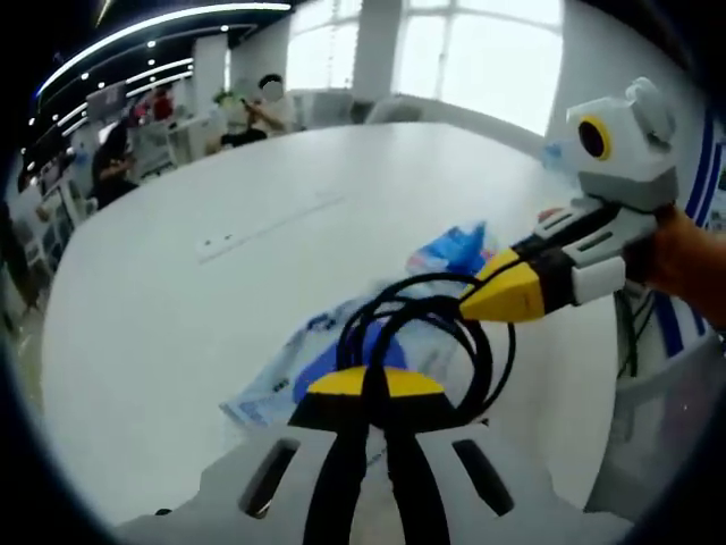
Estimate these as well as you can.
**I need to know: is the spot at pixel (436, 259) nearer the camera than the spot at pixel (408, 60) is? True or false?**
True

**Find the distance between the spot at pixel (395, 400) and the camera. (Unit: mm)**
76mm

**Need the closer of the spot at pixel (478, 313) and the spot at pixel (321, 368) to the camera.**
The spot at pixel (478, 313)

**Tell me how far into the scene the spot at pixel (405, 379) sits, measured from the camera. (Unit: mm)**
91mm

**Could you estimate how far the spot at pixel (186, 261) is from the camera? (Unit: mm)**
275mm

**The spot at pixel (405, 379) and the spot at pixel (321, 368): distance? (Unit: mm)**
121mm

